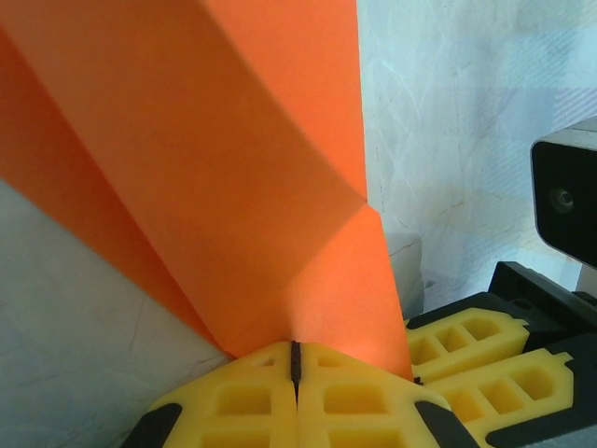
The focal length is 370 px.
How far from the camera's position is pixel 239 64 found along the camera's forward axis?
6.2 cm

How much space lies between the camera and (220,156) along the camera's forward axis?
64mm

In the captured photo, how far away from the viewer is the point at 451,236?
164 mm

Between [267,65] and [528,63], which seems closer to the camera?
[267,65]

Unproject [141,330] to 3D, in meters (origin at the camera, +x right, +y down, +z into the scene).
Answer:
(-0.027, 0.018, 0.064)

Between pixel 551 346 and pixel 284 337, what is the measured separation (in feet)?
0.29

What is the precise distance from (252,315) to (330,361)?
0.78 inches

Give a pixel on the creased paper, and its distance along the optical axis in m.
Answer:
(233,168), 0.067 m

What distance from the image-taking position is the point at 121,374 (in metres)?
0.06

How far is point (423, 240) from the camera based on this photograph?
14.1 cm

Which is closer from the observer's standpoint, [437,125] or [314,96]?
[314,96]

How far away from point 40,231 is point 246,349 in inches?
1.92

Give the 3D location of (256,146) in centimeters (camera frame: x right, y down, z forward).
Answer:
(-0.7, -1.5, 6.9)

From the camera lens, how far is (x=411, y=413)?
60 mm

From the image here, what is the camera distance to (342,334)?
104 millimetres

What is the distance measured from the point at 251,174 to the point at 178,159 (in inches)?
0.59

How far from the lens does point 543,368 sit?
108 mm

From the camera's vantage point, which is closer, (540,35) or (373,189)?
(373,189)
